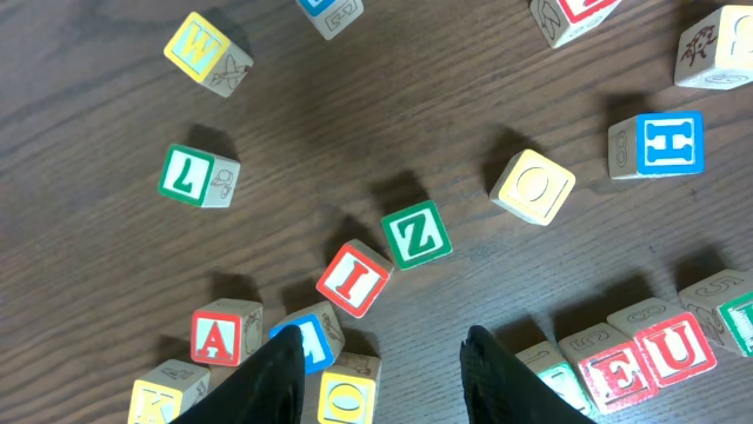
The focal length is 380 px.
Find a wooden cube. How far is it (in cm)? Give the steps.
Position in the image: (534, 186)
Edge pixels: (505, 171), (561, 205)
Span in the image = sqrt((561 - 505)^2 + (205 - 171)^2) = 66 px
Actual span ≈ 3.3 cm
Distance = focal length * actual span / span in the image = 380 * 3.3 / 66 = 19.0 cm
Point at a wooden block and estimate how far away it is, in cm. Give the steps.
Position in the image: (662, 328)
Edge pixels: (641, 351), (698, 323)
Span in the image = sqrt((698 - 641)^2 + (351 - 323)^2) = 64 px
Actual span ≈ 3.0 cm
Distance = focal length * actual span / span in the image = 380 * 3.0 / 64 = 17.8 cm
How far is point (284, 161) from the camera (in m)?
0.238
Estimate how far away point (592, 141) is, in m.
0.217
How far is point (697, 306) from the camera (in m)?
0.200
